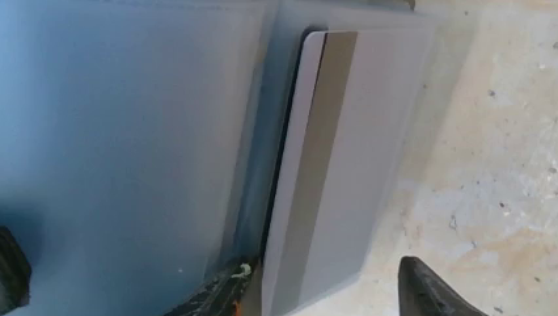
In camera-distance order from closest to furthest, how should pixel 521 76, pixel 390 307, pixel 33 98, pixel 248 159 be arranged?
pixel 33 98 → pixel 248 159 → pixel 521 76 → pixel 390 307

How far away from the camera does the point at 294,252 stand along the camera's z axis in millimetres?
160

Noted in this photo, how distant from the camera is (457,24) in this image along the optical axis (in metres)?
0.189

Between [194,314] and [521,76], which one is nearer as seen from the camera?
[194,314]

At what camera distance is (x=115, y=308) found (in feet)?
0.363

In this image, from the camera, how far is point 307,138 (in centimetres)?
14.3

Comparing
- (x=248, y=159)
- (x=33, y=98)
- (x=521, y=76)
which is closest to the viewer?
(x=33, y=98)

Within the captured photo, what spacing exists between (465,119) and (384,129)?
1.46 inches

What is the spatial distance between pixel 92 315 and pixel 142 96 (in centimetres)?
4.2

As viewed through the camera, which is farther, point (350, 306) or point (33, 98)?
point (350, 306)

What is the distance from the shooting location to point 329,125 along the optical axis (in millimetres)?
150

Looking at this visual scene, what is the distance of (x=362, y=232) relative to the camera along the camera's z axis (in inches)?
7.78

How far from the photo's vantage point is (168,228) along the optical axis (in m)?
0.112

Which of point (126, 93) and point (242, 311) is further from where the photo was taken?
point (242, 311)

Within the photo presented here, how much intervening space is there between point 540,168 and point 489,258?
3.9 centimetres

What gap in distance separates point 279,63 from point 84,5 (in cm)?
4.8

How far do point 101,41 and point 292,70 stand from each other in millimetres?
49

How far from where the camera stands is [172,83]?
0.101 metres

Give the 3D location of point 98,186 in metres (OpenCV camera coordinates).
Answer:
(-0.030, 0.005, 0.099)

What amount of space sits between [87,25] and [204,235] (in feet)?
0.165

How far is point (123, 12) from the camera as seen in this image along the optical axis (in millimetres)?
90

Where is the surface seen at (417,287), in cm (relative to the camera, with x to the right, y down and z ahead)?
(3.1, 2.9, 12.3)

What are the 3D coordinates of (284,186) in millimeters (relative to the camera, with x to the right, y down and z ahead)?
(2, 7, 144)
